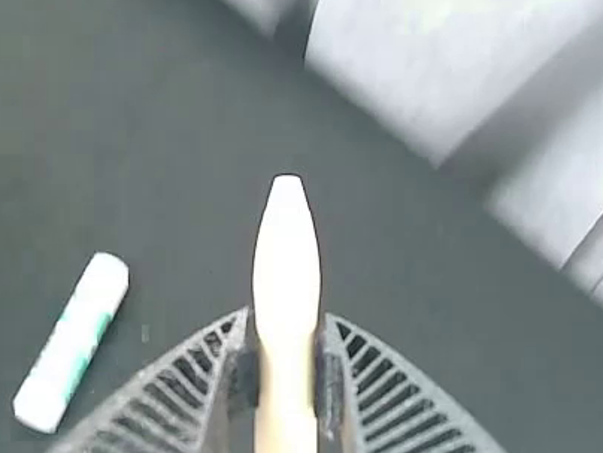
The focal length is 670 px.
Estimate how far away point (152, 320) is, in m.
0.368
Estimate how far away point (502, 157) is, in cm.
47.3
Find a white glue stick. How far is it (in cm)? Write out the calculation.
Location: (42, 398)
Edges: (28, 425), (115, 257)
Size in the image = sqrt((115 - 28)^2 + (425 - 257)^2) = 189 px
Physical size: about 9.5 cm
Distance = focal length * physical size / size in the image = 670 * 9.5 / 189 = 33.7 cm
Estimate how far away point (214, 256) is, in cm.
39.3
